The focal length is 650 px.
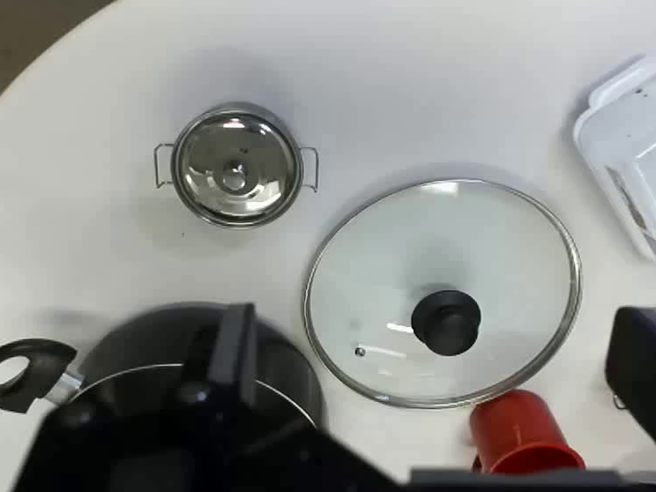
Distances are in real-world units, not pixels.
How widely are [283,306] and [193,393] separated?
49.0 centimetres

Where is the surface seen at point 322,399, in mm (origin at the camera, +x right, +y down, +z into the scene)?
(-6, 154, 643)

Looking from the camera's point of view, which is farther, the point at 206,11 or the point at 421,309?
the point at 421,309

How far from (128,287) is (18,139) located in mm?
157

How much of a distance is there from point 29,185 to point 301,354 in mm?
287

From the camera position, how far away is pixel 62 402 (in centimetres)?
52.6

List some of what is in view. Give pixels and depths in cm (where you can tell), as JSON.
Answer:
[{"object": "clear lid", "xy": [440, 255]}, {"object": "red mug", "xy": [521, 431], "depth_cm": 60.9}]

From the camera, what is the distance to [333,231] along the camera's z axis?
1.862 ft

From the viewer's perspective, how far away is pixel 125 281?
58.5cm

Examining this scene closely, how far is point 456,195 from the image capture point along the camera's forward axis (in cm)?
55.6

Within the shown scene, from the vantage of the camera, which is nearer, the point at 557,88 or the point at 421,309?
the point at 557,88

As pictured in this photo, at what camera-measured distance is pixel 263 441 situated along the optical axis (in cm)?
9.6

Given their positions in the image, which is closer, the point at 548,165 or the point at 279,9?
the point at 279,9

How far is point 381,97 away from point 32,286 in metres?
0.35

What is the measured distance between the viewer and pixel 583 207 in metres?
0.57

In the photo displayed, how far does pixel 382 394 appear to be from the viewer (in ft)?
2.15

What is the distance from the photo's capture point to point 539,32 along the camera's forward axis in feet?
1.62

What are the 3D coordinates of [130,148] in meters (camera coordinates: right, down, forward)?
(-0.162, -0.080, 0.526)
